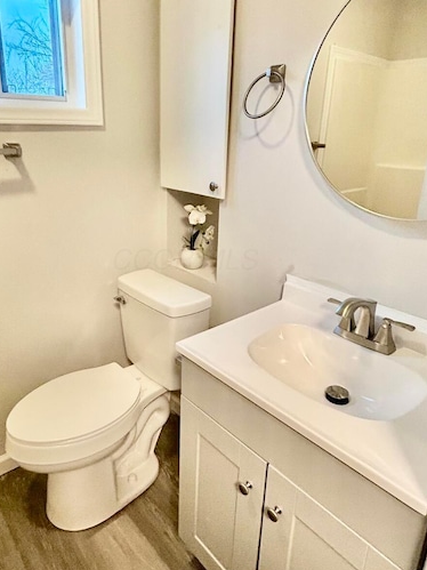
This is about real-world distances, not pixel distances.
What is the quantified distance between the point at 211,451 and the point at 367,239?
2.42ft

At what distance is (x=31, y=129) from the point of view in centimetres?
137

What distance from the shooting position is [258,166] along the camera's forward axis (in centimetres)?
138

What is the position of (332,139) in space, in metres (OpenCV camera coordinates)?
(0.34, -0.43, 1.17)

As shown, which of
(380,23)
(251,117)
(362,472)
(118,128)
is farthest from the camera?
(118,128)

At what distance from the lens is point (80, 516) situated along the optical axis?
1.48 meters

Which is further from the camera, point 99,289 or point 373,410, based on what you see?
point 99,289

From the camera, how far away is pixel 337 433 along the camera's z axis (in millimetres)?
821

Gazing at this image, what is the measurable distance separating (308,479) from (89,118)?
138cm

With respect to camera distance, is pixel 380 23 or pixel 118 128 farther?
pixel 118 128

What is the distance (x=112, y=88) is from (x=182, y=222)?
0.65 m

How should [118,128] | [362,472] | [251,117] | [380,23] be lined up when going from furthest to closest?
[118,128], [251,117], [380,23], [362,472]

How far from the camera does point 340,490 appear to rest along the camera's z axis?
2.76ft

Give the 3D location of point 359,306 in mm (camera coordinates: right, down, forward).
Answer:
(385, 52, 1114)

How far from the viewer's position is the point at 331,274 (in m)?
1.28

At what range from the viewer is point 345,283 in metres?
1.25

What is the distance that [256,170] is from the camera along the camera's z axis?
1.39m

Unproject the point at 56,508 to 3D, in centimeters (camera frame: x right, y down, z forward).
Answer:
(-57, 80, 148)

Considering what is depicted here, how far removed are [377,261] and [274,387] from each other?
1.62 feet

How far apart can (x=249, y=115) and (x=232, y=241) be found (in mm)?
458

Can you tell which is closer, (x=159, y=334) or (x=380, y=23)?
(x=380, y=23)

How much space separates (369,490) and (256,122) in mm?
1095

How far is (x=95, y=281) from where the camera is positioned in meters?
1.74
